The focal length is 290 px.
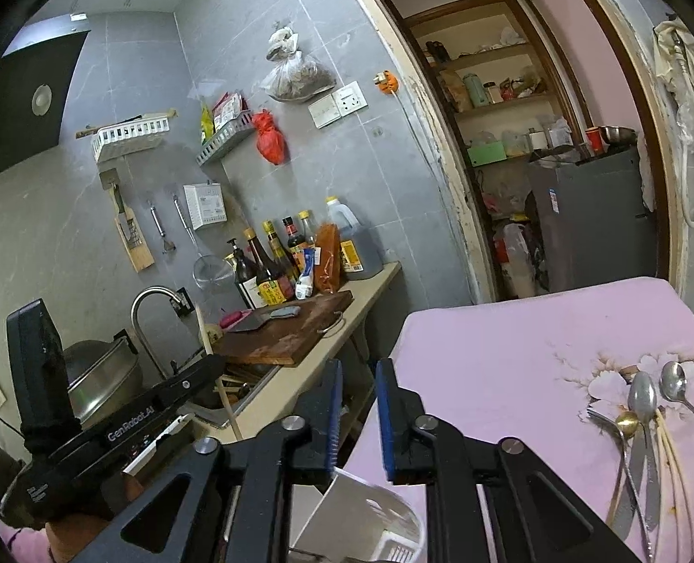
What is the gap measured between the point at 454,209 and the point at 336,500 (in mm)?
732

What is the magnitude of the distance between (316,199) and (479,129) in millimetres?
1496

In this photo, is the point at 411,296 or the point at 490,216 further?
the point at 490,216

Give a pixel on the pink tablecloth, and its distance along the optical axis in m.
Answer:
(515, 344), 0.335 m

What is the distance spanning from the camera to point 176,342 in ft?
2.497

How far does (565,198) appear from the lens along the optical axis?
813mm

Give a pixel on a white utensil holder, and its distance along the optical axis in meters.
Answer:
(352, 516), 0.145 meters

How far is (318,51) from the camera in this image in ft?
2.127

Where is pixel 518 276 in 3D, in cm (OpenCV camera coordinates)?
(102.3, -4.0, 149.4)

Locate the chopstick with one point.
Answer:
(227, 404)

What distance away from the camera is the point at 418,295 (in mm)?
873

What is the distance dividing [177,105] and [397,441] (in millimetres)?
1258

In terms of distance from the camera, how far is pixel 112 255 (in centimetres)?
61.7

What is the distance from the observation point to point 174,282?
2.571ft

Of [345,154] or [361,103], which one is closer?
[361,103]

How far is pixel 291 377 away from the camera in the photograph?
1.580ft

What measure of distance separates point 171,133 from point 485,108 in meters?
1.831

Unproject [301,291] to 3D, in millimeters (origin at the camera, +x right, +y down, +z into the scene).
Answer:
(-134, 30, 840)

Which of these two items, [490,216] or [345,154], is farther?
[490,216]

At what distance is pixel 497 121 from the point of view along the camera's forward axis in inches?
61.09
